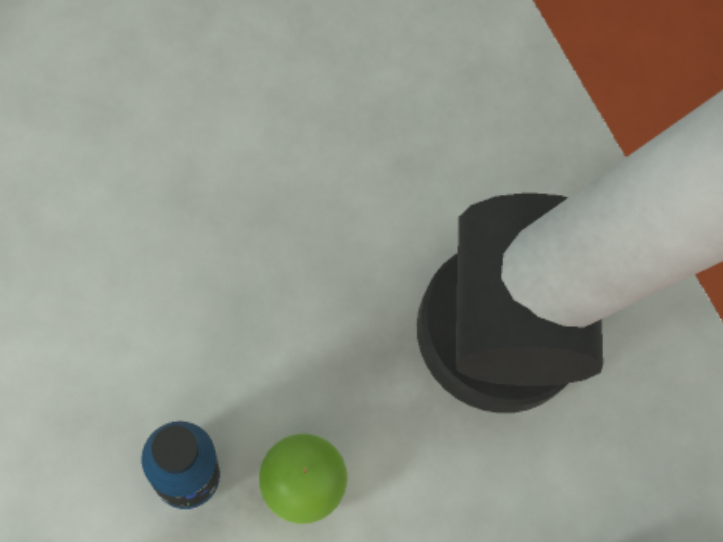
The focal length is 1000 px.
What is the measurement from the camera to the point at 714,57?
1752 millimetres

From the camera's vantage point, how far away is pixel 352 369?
0.806 m

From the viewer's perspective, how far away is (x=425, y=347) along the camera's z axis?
31.17 inches

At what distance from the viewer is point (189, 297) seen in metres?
0.814

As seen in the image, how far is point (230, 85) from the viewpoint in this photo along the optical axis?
88.6 centimetres

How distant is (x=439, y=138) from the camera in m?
0.887

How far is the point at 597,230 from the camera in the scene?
0.592m

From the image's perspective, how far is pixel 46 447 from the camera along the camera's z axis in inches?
29.99
